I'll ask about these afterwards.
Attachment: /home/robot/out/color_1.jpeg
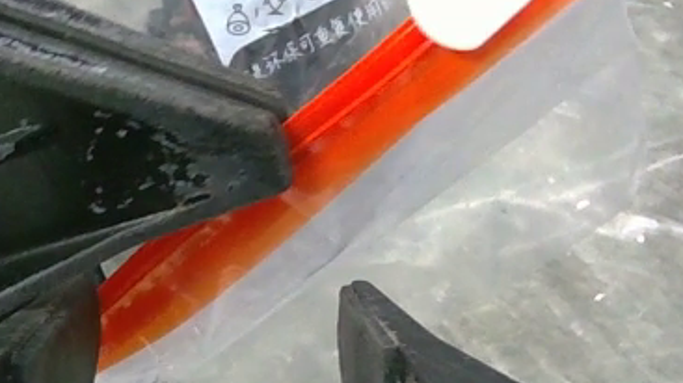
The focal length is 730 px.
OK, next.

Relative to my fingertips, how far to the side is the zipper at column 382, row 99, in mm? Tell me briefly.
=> Should be 22 millimeters to the right.
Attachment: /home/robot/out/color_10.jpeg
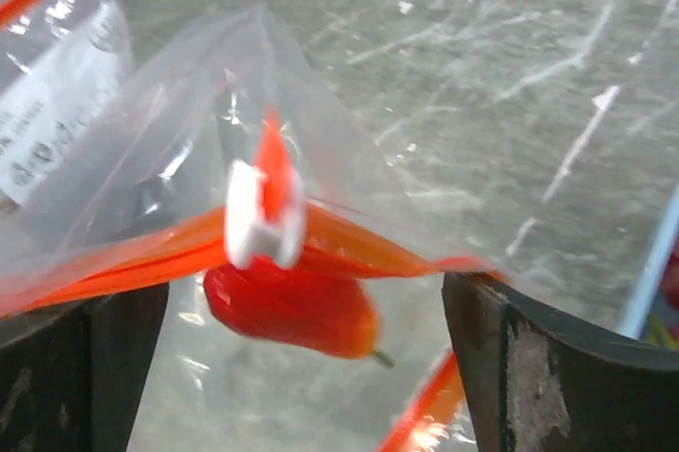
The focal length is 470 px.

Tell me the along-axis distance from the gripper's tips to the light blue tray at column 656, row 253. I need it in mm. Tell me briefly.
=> Approx. 39 millimeters.
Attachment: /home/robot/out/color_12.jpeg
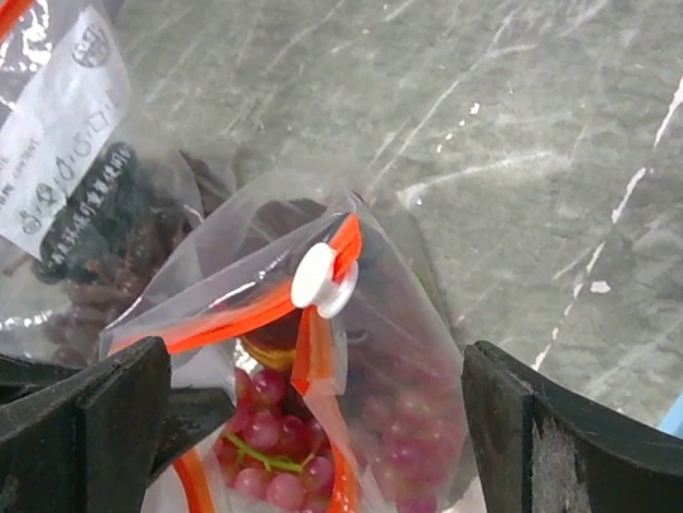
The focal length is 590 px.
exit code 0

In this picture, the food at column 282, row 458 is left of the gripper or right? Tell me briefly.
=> Left, as far as I can tell.
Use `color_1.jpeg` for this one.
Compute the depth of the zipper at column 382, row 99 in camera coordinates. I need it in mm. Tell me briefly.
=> About 105 millimeters from the camera.
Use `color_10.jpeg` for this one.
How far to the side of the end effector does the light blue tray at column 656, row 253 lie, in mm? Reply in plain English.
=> 155 millimeters to the right to line up with the light blue tray at column 656, row 253.
